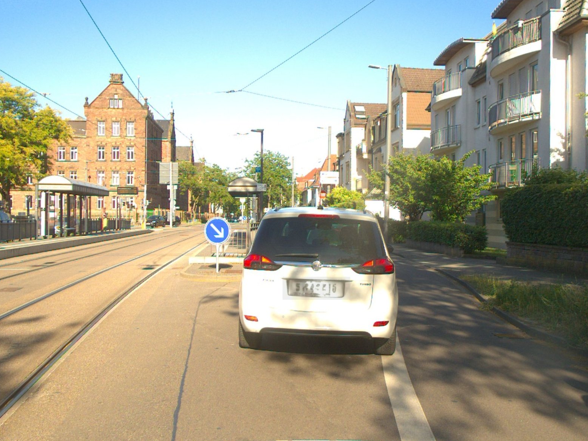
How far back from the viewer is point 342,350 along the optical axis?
7047 millimetres

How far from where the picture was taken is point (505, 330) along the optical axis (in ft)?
29.5

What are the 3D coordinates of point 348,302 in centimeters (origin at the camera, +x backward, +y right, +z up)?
(-641, 57, -82)

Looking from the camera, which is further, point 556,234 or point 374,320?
point 556,234

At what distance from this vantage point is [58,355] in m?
6.85

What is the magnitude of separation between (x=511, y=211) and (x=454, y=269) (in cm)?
280

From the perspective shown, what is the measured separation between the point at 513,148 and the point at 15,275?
2256 cm

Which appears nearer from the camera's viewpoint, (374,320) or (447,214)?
(374,320)

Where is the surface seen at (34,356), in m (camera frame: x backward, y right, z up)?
(-6.66, -2.85, -1.42)

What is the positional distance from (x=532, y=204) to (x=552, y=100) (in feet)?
31.1

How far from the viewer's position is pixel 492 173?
2884cm

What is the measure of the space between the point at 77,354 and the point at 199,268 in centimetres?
930

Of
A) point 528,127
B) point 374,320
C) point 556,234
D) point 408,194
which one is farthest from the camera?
point 408,194

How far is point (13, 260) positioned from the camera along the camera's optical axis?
20.9m

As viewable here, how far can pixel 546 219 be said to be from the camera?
1668cm

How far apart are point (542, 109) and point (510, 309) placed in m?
17.9

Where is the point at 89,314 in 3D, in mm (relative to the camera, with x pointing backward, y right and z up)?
(-9513, -3204, -1398)

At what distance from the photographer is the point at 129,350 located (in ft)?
23.0

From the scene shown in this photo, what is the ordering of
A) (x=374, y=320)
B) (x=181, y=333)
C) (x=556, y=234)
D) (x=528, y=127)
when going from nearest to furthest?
(x=374, y=320), (x=181, y=333), (x=556, y=234), (x=528, y=127)

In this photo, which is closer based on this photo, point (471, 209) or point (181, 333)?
point (181, 333)

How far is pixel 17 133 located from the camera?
55.1 meters

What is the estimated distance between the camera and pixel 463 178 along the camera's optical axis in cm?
3079

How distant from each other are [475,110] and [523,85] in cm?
699
